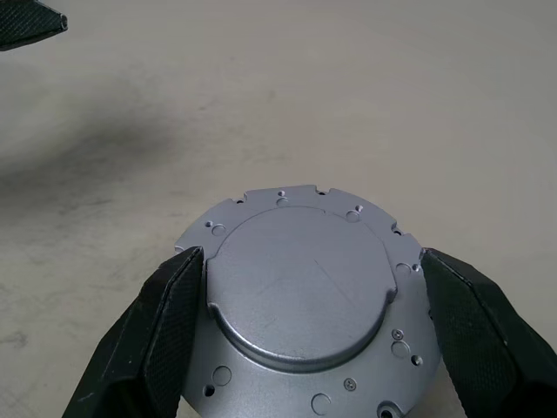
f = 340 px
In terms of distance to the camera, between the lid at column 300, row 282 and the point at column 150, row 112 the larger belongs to the point at column 150, row 112.
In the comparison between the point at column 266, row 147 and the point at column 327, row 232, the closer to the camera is the point at column 327, row 232.
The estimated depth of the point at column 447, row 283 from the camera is 0.084 m.
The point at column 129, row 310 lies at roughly 0.072 m from the camera.
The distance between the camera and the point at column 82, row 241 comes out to 0.163 m.
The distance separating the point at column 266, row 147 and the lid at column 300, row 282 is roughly 0.127 m.
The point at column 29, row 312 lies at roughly 0.138 m from the camera.
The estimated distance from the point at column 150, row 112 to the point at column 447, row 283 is 0.219 m.
